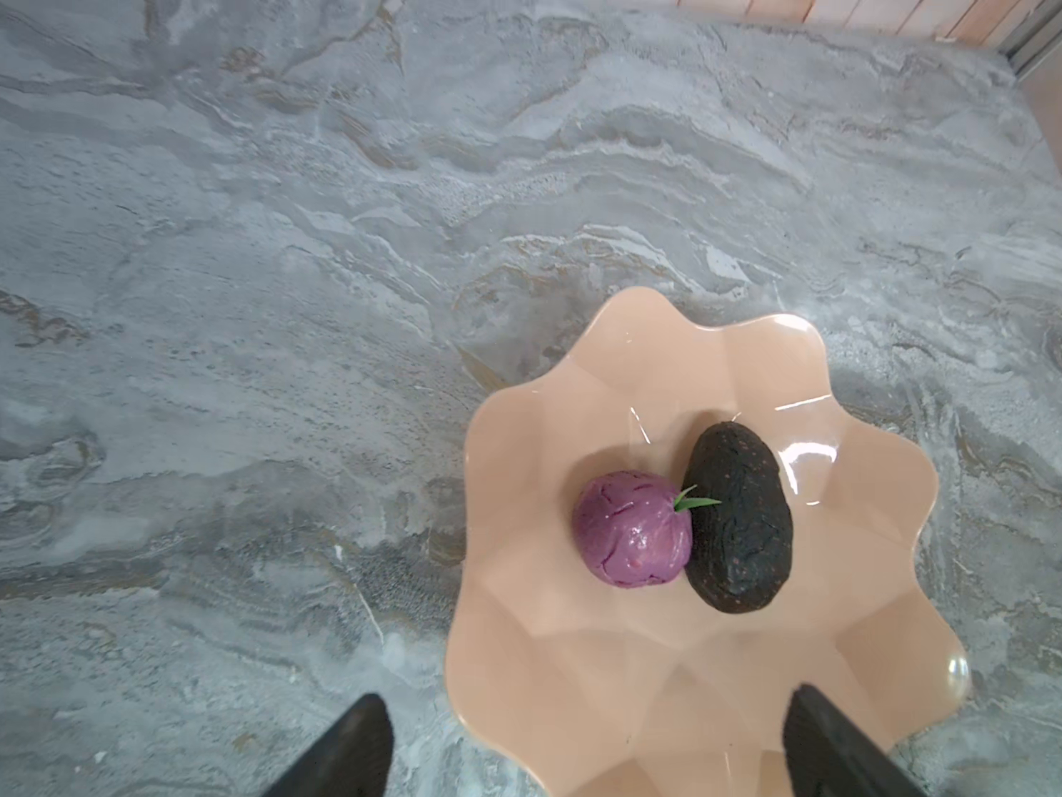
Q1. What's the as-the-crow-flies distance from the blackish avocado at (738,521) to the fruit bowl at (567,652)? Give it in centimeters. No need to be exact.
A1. They're about 10 centimeters apart.

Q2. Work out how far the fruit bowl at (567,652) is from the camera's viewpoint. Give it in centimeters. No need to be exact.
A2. That's 22 centimeters.

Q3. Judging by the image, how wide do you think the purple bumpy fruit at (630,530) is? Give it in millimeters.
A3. 56 millimeters

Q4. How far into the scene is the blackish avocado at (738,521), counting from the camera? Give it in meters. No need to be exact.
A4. It's roughly 0.23 meters from the lens.

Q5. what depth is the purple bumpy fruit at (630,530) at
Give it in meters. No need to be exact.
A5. Roughly 0.21 meters.

